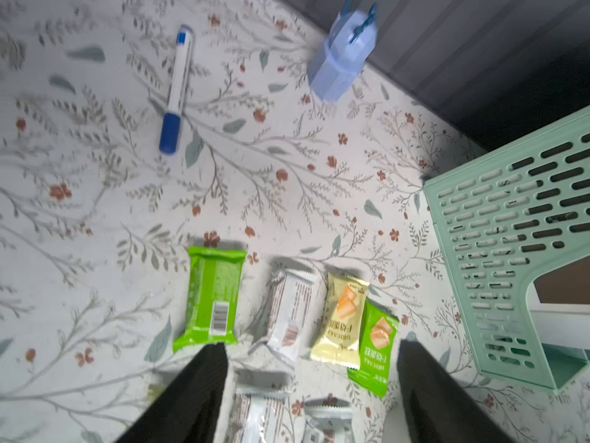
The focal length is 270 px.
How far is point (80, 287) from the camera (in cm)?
21.7
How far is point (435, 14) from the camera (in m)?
0.378
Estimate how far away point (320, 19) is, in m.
0.420
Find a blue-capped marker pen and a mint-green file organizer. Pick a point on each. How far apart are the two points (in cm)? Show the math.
Blue-capped marker pen: pixel (177, 89), depth ≈ 27.8 cm
Mint-green file organizer: pixel (546, 222), depth ≈ 27.9 cm
Gap in the image plane ≈ 40.6 cm
Depth gap = 27.9 - 27.8 = 0.1 cm
Straight-line distance = sqrt(gap in the image plane^2 + depth gap^2) = sqrt(40.6^2 + 0.1^2) = 40.6 cm
